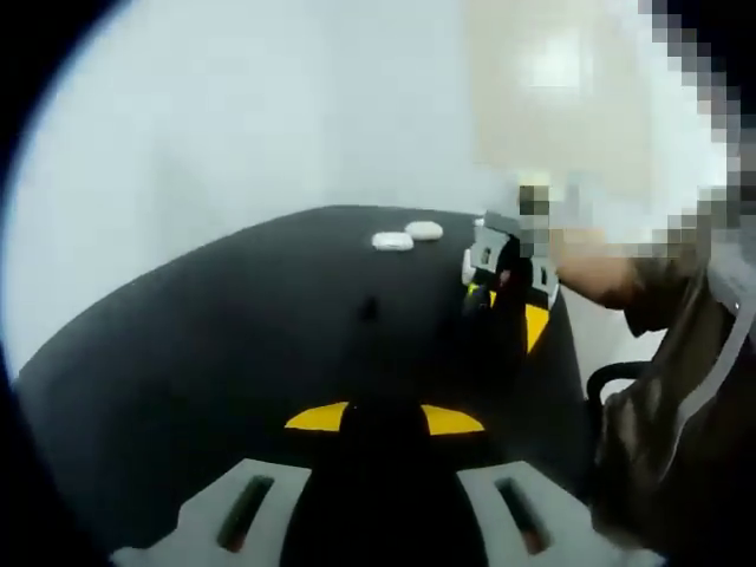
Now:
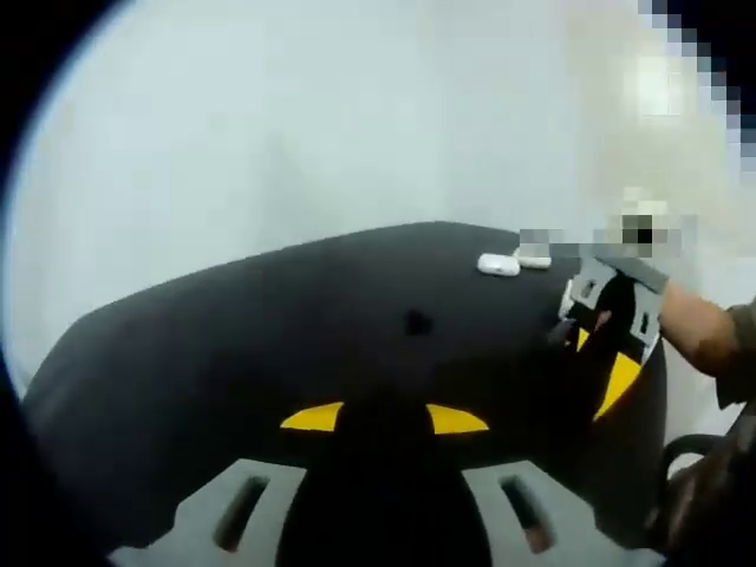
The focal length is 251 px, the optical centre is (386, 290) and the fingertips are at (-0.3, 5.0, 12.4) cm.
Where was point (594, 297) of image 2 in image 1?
[493, 261]
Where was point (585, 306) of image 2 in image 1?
[487, 271]
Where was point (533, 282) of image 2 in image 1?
[431, 254]
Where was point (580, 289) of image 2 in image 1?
[479, 257]
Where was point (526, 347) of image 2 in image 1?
[445, 316]
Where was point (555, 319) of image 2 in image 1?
[462, 286]
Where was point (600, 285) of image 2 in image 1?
[496, 250]
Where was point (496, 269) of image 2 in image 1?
[392, 246]
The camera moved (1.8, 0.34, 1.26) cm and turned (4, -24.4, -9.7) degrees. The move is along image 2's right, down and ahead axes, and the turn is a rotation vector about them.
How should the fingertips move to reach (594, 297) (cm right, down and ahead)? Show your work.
In image 1: (493, 261)
Lens distortion: too large to triangulate
Depth by eye ~ 13.5 cm
Right of the camera ~ 15.1 cm
Down from the camera ~ 0.5 cm
Offset = (right, down, depth) - fingertips = (15.1, 0.5, 13.5) - (-0.3, 5.0, 12.4) = (15.4, -4.5, 1.1) cm
If I closed now, would that point be between the fingertips? no
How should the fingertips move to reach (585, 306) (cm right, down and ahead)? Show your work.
In image 1: (487, 271)
Lens distortion: too large to triangulate
Depth by eye ~ 13.3 cm
Right of the camera ~ 13.8 cm
Down from the camera ~ 1.1 cm
Offset = (right, down, depth) - fingertips = (13.8, 1.1, 13.3) - (-0.3, 5.0, 12.4) = (14.1, -3.9, 0.9) cm
If I closed now, would that point be between the fingertips? no
